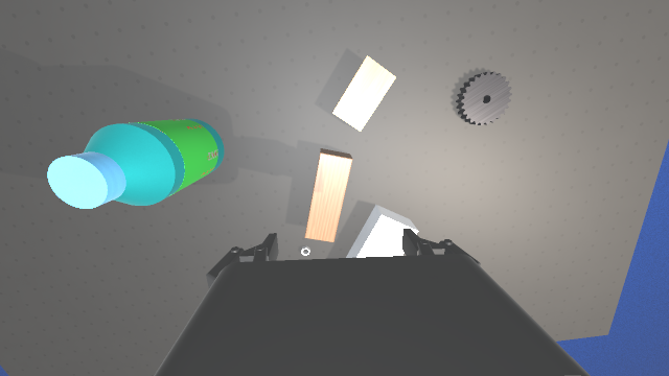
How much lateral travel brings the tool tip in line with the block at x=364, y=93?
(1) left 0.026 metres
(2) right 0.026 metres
2
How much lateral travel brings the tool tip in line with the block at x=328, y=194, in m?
Left 0.007 metres
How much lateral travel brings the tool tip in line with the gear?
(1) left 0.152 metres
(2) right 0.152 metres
2
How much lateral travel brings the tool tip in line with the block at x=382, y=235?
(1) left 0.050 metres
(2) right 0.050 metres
2
